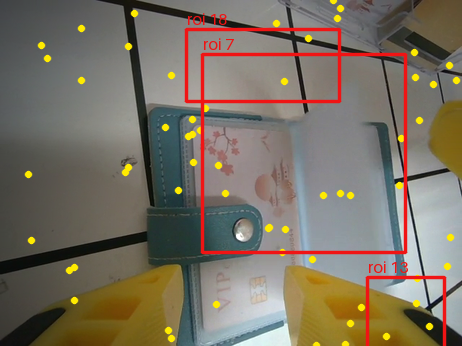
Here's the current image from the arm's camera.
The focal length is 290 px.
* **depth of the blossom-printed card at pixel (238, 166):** 12.9 centimeters
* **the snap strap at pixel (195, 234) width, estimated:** 2.1 centimeters
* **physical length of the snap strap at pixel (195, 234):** 4.7 centimeters
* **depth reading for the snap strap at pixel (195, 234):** 10.9 centimeters
